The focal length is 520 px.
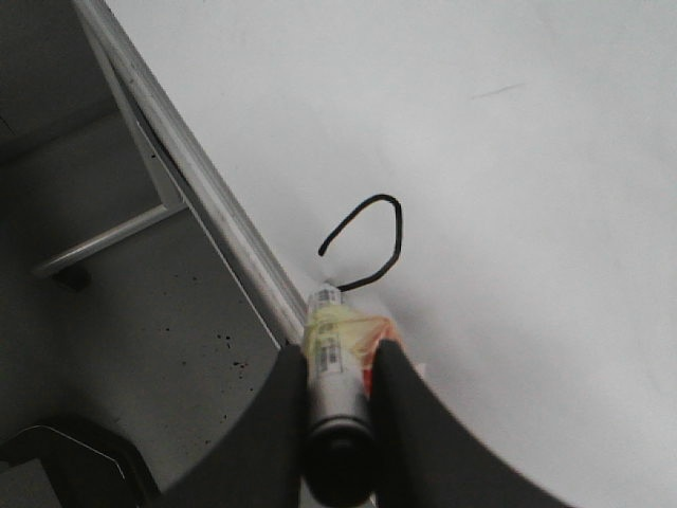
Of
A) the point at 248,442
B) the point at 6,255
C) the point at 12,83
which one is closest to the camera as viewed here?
the point at 248,442

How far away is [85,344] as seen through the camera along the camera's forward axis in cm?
107.1

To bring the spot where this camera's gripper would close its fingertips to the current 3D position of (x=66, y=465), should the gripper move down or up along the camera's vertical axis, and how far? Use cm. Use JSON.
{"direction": "down", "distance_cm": 32.7}

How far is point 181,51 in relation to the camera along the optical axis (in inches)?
10.12

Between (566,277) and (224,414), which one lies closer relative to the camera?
(566,277)

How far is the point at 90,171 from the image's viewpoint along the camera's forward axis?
119.7 centimetres

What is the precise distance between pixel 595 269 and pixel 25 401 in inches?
45.20

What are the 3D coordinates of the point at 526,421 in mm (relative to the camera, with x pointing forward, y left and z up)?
(181, -64, -62)

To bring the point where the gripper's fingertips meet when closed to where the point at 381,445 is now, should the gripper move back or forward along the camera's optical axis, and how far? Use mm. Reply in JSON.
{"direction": "back", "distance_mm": 26}

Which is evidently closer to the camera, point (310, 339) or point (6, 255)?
point (310, 339)

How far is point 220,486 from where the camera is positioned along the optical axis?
65 millimetres

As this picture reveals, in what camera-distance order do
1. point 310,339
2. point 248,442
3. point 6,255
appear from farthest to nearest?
point 6,255
point 310,339
point 248,442

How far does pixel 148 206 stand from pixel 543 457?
1132mm

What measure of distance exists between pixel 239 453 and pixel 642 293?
0.13 metres

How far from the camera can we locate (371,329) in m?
0.14

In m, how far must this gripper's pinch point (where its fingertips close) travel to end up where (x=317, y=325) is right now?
0.03

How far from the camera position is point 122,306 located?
3.637 feet

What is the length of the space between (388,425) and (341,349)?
0.123 ft

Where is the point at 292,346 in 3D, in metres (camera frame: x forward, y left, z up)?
(0.111, 0.011, -0.022)

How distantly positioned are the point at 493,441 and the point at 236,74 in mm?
187

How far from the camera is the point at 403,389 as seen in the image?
9.0 centimetres

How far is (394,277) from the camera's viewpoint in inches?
8.04

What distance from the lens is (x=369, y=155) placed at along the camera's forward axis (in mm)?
199

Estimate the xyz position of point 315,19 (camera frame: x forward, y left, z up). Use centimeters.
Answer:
(20.2, 1.0, 8.7)

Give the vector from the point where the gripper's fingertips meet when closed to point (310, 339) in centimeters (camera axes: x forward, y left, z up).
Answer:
(1.6, 0.9, 0.7)

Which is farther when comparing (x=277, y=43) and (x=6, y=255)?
(x=6, y=255)
